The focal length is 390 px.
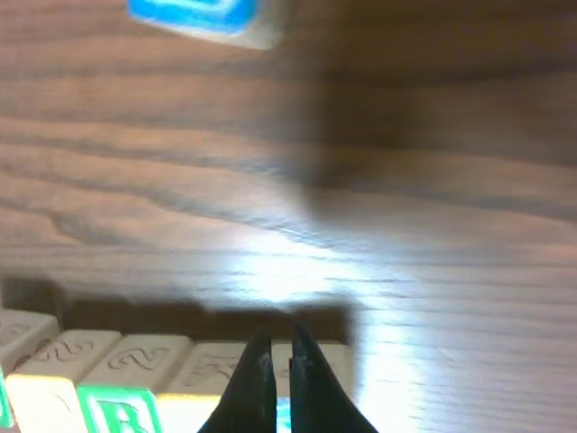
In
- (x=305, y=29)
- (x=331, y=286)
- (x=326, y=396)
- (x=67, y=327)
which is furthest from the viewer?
(x=67, y=327)

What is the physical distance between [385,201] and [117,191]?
0.09 meters

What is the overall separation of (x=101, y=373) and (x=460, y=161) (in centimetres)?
13.5

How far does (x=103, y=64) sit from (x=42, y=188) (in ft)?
0.18

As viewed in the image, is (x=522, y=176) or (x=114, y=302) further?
(x=114, y=302)

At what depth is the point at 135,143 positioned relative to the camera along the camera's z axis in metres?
0.13

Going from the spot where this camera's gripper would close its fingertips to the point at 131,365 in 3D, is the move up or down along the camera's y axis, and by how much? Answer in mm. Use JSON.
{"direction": "down", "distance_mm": 18}

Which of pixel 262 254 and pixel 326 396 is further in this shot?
pixel 262 254

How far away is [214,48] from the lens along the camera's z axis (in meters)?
0.12

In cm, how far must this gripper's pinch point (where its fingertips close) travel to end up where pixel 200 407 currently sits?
4.2

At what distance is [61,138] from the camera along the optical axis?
13.6 centimetres

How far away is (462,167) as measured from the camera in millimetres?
115

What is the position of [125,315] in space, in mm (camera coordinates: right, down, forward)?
(-65, 40, 153)

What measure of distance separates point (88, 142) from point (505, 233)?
140 mm

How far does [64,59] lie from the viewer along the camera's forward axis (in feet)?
0.42

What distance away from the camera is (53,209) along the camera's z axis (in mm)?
145

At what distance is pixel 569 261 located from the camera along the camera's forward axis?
117mm

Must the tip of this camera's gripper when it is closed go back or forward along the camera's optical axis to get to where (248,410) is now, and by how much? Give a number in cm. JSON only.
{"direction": "back", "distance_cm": 3.6}

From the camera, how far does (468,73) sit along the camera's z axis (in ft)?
0.35

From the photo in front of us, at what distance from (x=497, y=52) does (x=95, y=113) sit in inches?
4.92

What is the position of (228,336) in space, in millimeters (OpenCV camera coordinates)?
(-23, 45, 146)

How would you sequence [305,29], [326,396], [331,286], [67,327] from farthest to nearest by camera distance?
[67,327]
[331,286]
[305,29]
[326,396]

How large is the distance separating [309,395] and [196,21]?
0.08 metres

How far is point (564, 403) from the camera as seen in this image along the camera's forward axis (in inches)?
5.10

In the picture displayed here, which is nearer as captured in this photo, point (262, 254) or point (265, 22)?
point (265, 22)

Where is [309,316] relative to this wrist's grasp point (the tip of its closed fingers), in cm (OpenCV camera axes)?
(1.2, 0.1, 4.3)

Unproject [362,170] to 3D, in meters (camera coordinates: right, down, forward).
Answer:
(0.022, -0.014, 0.120)
